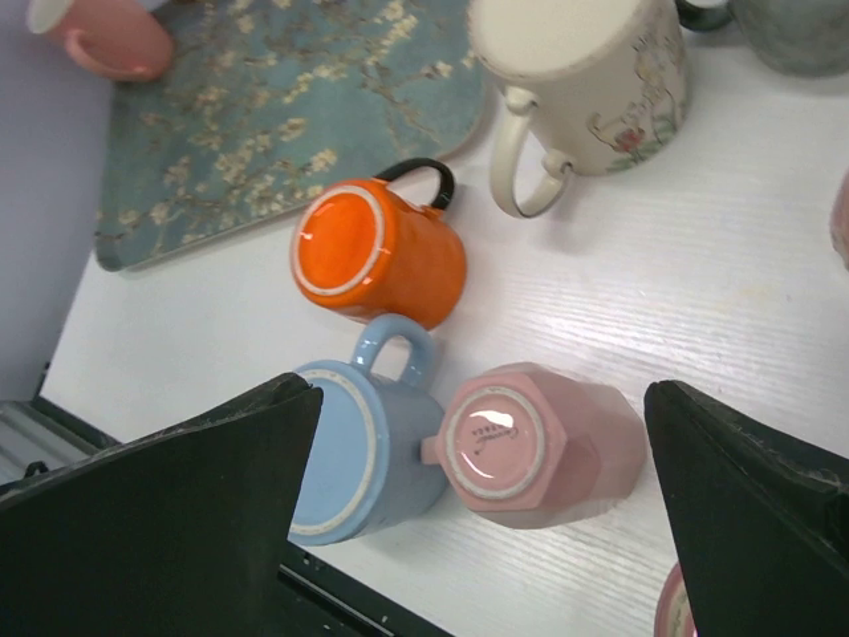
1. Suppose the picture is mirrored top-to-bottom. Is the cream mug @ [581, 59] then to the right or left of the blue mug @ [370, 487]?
right
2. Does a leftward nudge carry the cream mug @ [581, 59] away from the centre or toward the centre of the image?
toward the centre
